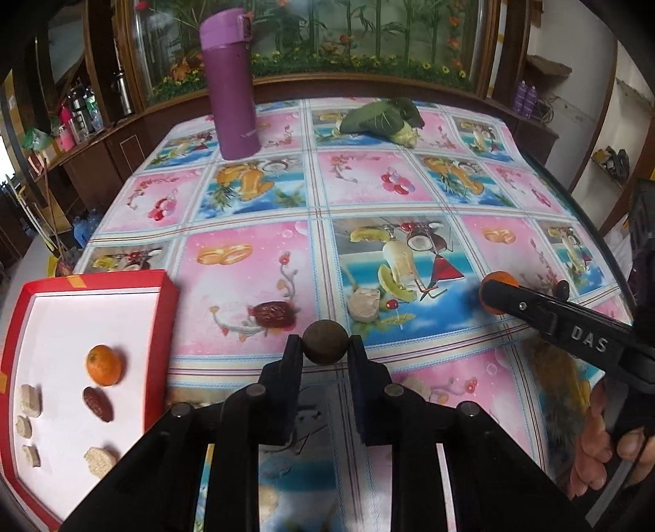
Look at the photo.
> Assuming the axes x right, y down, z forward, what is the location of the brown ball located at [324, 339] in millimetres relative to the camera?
(0, 30, 119)
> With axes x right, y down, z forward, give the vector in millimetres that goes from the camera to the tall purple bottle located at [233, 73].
(-115, -256, 224)
